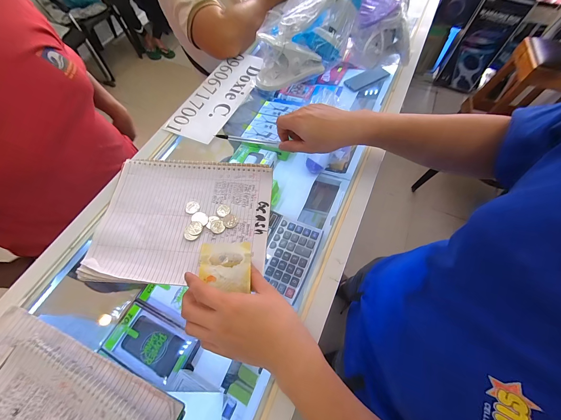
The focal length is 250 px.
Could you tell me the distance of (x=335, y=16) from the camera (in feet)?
1.66

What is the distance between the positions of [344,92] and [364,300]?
0.73 metres

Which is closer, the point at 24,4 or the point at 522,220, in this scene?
the point at 522,220

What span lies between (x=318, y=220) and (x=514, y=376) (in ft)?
2.46

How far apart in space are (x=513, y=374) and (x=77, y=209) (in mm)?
759

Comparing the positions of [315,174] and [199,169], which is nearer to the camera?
[199,169]

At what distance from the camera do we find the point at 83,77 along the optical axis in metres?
0.58

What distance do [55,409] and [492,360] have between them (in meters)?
0.41

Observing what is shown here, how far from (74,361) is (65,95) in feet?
1.74

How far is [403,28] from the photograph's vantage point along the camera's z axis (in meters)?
0.50

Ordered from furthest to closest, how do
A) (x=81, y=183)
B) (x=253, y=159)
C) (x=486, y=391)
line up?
(x=253, y=159)
(x=81, y=183)
(x=486, y=391)

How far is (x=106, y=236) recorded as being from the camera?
36.9 centimetres

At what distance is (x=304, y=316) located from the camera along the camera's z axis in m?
0.32

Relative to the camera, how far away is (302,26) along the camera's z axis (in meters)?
0.47

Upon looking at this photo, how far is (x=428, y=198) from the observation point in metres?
1.59

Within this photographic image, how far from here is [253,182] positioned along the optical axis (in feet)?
1.36

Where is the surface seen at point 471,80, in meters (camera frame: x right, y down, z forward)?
(1.529, -1.040, 2.027)

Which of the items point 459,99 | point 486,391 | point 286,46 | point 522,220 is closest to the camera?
point 486,391

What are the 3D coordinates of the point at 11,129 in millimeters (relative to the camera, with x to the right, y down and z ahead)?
(-516, -156, 485)

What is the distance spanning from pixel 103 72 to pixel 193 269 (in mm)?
2596

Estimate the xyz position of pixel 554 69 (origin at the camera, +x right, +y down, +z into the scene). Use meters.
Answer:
(1.383, -0.710, 1.274)

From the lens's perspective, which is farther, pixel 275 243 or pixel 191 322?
pixel 275 243

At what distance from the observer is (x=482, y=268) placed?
8.64 inches
